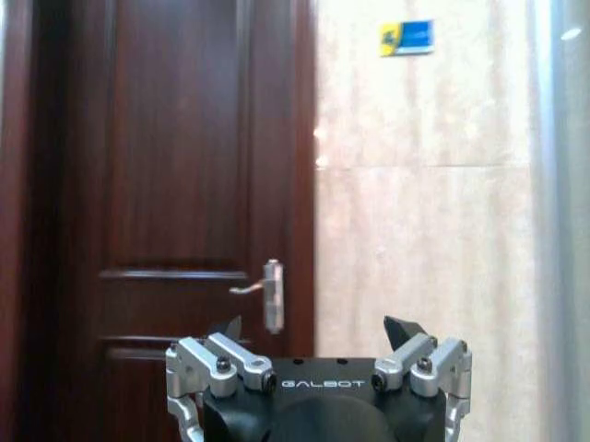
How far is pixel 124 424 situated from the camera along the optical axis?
2.662ft

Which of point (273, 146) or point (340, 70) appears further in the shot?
point (273, 146)

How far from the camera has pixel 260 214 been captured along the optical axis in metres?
0.803

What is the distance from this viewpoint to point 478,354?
642 mm

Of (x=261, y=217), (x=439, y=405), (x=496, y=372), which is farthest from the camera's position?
(x=261, y=217)

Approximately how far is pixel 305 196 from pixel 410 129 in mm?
271

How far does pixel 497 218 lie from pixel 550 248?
115 mm

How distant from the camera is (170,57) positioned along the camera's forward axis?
853 millimetres

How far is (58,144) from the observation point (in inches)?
32.76

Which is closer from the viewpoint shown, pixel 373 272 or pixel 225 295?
pixel 373 272

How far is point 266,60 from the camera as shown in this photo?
0.822 m

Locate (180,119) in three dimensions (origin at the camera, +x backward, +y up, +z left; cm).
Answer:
(-83.9, 22.7, 33.0)

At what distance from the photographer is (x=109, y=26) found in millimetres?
879

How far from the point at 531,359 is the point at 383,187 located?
0.417m

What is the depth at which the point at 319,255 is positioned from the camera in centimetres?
68.8

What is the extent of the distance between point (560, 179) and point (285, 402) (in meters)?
0.785

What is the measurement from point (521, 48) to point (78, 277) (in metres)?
1.222

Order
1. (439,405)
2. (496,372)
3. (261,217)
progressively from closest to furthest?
(439,405)
(496,372)
(261,217)

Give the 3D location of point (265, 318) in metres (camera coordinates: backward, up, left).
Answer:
(-0.781, -0.181, 0.081)

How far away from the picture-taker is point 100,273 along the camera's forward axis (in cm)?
84.0

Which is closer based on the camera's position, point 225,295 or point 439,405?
point 439,405

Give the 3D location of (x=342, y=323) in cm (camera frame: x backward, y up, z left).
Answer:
(-67.2, -16.6, -10.3)

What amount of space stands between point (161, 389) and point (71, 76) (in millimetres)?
729
